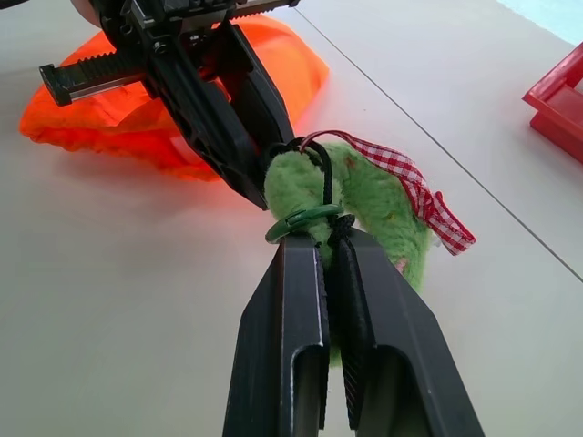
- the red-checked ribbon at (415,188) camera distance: 11.0 centimeters
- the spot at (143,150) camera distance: 19.3 centimeters
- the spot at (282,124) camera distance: 14.5 centimeters
